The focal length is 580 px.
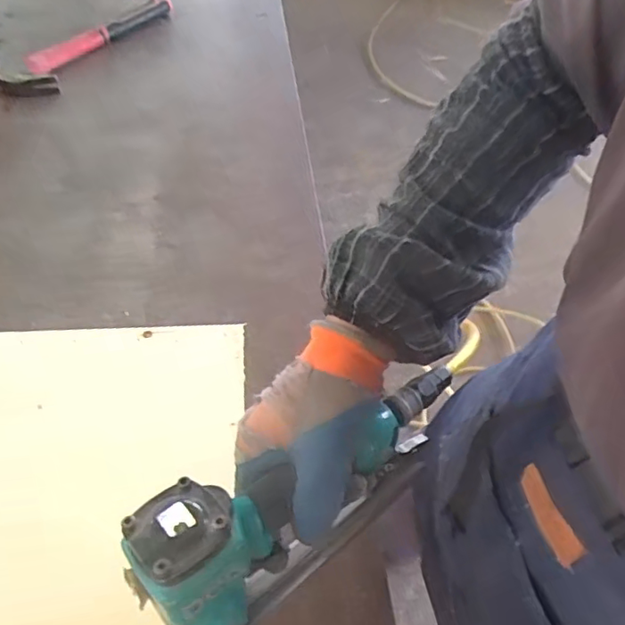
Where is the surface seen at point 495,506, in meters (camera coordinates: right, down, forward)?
(0.135, 0.144, 0.429)

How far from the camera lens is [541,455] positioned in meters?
0.37

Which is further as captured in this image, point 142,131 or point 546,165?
point 142,131

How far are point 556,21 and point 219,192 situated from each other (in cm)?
46.6

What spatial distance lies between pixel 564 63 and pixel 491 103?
4.6 cm

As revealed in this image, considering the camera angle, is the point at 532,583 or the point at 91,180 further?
the point at 91,180

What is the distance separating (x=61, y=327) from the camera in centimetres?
59.0

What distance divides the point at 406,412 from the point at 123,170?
52.2 centimetres

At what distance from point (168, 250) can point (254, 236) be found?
10.2 cm

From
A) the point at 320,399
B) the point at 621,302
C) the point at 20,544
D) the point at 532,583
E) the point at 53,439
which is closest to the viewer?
the point at 621,302

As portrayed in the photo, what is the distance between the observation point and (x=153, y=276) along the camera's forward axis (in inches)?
25.89

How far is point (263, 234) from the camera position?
70.6 cm

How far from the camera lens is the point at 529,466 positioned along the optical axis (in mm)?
379

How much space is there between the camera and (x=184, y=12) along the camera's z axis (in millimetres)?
1009

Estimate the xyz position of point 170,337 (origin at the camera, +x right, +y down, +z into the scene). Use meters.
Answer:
(-0.142, 0.025, 0.578)

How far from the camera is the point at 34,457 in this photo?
0.52 metres

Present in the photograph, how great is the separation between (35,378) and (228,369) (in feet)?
0.60

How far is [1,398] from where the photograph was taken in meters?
0.54

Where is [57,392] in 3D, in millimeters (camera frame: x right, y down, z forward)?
(-241, 76, 546)

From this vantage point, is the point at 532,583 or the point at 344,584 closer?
the point at 532,583

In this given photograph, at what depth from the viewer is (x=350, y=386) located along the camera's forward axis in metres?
0.36

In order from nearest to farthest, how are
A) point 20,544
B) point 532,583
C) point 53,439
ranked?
point 532,583
point 20,544
point 53,439

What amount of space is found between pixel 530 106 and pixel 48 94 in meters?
0.73
